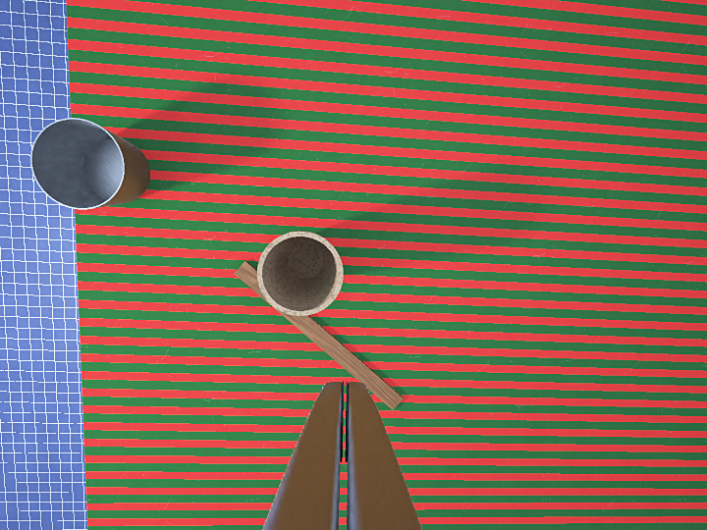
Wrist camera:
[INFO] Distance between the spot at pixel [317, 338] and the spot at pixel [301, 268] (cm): 7.3
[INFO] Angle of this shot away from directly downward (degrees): 9
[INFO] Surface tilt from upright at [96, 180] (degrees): 90
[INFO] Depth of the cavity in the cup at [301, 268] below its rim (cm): 8.1
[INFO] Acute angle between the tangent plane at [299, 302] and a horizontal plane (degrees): 85
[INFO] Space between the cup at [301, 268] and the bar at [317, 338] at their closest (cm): 1.8
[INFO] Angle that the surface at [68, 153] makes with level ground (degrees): 84
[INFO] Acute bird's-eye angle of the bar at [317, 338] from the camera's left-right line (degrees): 43
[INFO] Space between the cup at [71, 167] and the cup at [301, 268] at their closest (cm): 12.4
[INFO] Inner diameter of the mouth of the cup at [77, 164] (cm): 6.8
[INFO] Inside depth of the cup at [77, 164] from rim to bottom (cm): 5.6
